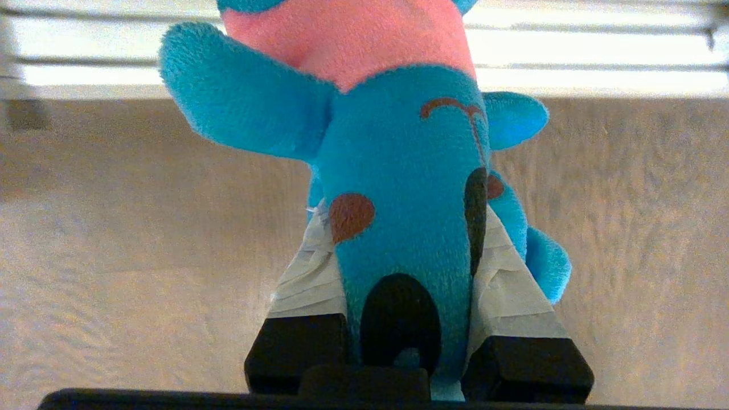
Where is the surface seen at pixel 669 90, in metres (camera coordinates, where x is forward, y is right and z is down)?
(0.456, 0.377, -0.147)

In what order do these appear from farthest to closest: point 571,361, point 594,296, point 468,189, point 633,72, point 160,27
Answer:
1. point 594,296
2. point 633,72
3. point 160,27
4. point 468,189
5. point 571,361

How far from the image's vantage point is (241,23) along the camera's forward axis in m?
0.11

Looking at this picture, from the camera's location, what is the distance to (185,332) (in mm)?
522

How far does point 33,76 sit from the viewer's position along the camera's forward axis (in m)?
0.35

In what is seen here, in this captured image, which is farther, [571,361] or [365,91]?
[365,91]

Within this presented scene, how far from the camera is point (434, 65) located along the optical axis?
3.91 inches

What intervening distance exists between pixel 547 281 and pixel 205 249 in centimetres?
44.4

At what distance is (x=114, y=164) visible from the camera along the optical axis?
435mm

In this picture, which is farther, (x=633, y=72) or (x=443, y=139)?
(x=633, y=72)

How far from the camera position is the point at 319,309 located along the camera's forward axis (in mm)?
81

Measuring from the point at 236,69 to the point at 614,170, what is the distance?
1.940ft

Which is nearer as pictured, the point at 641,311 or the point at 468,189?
the point at 468,189

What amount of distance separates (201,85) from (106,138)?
42.8 cm

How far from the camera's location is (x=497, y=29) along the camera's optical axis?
396 mm

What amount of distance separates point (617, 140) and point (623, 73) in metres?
0.12

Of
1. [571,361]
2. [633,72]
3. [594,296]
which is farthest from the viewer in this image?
[594,296]

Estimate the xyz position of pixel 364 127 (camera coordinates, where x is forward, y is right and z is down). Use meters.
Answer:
(0.094, 0.000, -0.021)

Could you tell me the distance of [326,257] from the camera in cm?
9.3

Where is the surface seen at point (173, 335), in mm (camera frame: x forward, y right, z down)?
(521, -270, 178)

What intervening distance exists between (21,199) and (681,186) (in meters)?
0.88

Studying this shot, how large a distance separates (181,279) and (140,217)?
97 mm

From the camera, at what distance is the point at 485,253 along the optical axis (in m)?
0.10
